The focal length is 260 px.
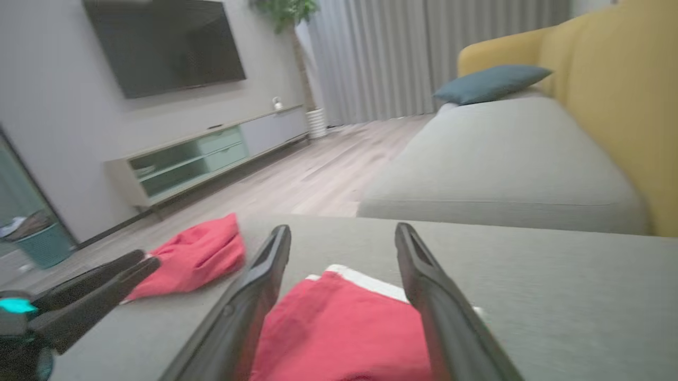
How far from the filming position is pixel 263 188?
210.9 centimetres

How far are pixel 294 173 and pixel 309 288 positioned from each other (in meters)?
2.13

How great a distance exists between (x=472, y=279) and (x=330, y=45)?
4.25m

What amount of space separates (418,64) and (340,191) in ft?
8.56

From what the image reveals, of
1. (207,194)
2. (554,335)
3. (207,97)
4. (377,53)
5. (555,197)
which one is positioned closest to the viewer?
(554,335)

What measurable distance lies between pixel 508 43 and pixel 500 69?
1.03 m

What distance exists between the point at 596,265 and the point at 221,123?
116.67 inches

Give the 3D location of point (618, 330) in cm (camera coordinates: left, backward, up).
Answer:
(-21.9, -19.2, -9.4)

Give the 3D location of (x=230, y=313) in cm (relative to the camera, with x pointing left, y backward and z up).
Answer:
(2.9, -6.9, -2.7)

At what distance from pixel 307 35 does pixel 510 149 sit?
157.18 inches

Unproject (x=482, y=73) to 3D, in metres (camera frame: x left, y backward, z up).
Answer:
(-0.858, -1.540, 0.828)

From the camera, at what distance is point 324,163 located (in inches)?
93.33

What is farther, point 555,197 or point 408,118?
point 408,118

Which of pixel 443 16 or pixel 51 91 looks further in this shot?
pixel 443 16

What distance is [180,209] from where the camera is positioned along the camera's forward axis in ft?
6.79

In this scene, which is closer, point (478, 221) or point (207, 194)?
point (478, 221)

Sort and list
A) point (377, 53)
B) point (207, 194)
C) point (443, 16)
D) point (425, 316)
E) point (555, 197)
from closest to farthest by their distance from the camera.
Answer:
point (425, 316) < point (555, 197) < point (207, 194) < point (443, 16) < point (377, 53)

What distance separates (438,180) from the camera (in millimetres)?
601

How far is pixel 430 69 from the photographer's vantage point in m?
3.31

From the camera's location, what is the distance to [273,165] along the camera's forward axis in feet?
8.95

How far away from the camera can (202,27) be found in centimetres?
233.3

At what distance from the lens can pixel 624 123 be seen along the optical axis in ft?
1.83

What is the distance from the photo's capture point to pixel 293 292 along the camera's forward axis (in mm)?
230
